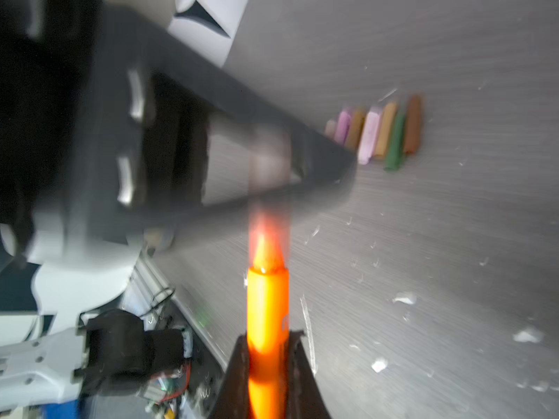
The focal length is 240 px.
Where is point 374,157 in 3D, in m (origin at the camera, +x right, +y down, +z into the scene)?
(0.106, -0.055, 0.272)

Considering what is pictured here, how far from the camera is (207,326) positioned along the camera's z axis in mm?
372

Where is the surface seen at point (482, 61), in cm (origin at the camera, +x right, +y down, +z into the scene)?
(19.2, -13.1, 23.3)

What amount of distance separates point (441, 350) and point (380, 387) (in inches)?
2.39

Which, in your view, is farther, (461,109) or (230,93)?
(461,109)

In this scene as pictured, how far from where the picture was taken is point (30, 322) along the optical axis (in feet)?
1.540

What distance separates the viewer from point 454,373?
0.186 m

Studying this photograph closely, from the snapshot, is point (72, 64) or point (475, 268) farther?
point (475, 268)

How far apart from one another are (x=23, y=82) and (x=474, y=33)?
345 mm

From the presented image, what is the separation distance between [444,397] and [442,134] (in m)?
0.212

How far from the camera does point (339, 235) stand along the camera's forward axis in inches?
10.82

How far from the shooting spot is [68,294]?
51.3cm

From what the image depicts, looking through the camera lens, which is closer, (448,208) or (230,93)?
(230,93)

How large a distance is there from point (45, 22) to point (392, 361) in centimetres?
27.8

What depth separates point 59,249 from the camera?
0.192ft

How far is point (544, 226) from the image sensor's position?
180 millimetres

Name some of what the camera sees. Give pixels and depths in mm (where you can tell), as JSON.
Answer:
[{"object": "pale pen cap", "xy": [269, 163]}, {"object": "orange pen", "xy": [267, 308], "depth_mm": 74}]

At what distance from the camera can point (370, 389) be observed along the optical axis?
0.217m
